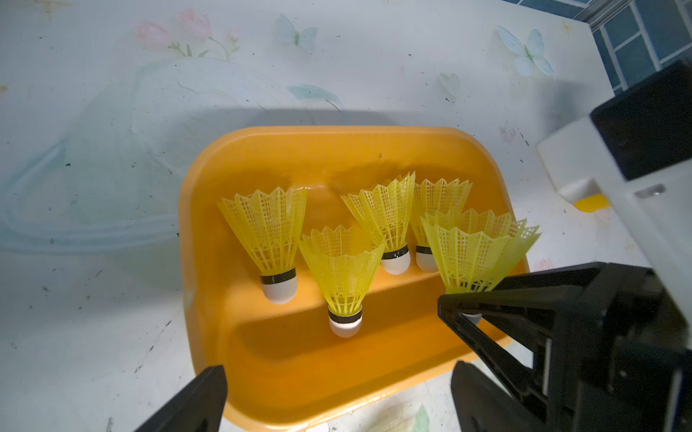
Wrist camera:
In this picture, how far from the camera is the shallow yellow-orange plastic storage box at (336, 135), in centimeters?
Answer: roughly 17 centimeters
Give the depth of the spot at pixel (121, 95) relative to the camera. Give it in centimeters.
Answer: roughly 19 centimeters
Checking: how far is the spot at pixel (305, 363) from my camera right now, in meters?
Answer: roughly 0.19 meters
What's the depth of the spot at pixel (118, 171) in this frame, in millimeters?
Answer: roughly 181 millimeters
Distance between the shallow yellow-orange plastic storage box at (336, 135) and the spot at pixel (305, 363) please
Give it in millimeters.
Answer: roughly 161 millimeters
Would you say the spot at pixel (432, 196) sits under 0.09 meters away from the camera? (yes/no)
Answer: no
